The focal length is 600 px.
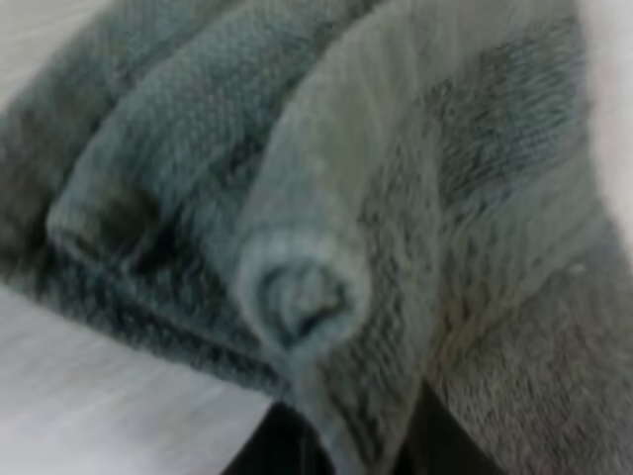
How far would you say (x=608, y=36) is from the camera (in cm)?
16.8

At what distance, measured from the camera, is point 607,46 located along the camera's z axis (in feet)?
0.55
